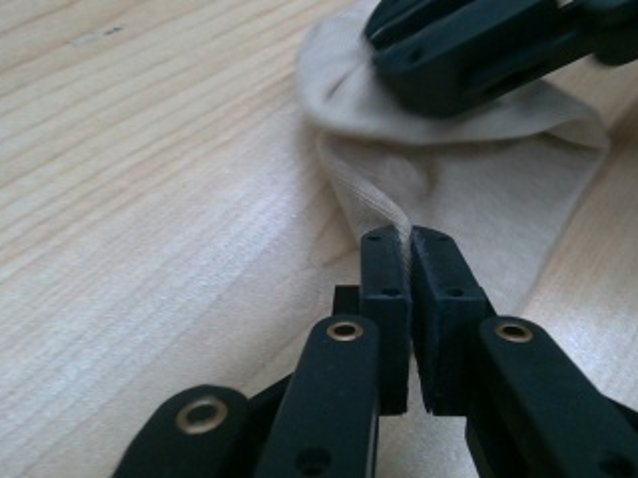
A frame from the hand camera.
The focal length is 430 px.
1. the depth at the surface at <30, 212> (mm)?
Estimated at 123 mm.
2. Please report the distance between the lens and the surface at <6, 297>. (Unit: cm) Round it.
11 cm or so.
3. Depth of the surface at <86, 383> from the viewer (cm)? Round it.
Looks like 10 cm.
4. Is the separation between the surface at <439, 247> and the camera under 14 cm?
Yes.
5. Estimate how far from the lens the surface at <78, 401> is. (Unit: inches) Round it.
That's 4 in.
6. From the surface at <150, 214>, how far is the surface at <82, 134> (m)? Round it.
Close to 0.04 m.
